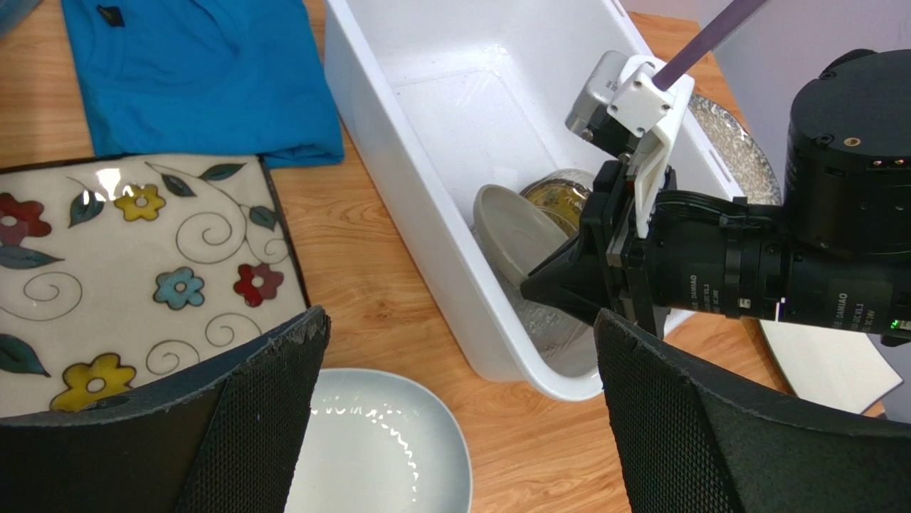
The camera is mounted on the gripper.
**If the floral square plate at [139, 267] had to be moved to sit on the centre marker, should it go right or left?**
right

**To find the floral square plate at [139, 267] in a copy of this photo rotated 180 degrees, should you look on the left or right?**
right

